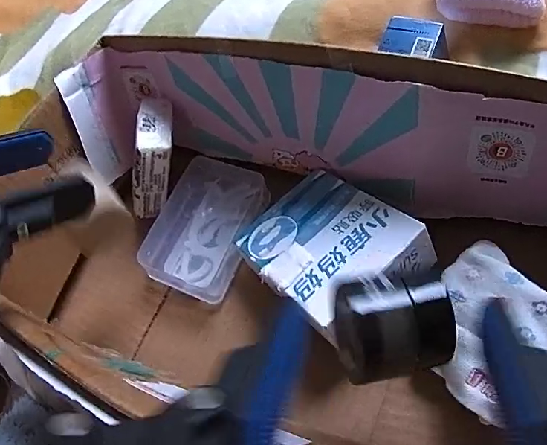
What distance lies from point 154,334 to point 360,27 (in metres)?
0.255

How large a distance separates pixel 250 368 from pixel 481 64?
26.8 cm

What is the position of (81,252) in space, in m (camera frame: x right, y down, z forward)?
(-0.133, 0.021, 0.296)

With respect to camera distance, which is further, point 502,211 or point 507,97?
point 502,211

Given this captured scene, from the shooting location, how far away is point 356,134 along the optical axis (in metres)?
0.221

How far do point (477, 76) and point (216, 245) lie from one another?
0.166 m

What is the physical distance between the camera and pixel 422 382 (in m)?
0.194

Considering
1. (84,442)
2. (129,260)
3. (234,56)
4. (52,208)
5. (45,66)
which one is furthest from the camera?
(45,66)

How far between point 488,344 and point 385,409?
0.389 ft

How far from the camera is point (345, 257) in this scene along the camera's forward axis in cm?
20.1

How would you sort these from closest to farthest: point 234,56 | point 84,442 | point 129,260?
point 84,442 < point 234,56 < point 129,260

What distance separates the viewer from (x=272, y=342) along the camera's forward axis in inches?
4.12

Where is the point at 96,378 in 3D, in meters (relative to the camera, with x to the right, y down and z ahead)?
(-0.065, 0.054, 0.147)

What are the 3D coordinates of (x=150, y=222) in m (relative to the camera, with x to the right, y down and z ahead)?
(-0.082, 0.000, 0.295)

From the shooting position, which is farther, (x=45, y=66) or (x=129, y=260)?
(x=45, y=66)

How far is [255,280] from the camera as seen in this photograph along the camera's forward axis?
25.1 centimetres

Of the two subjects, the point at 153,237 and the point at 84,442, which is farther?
the point at 153,237

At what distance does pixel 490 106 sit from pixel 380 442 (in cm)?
15.7

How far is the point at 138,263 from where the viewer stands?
28.4 cm

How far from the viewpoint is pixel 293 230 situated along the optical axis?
0.219m

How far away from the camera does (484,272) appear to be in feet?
0.578

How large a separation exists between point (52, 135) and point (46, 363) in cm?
15.7

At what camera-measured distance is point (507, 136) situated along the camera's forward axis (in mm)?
177
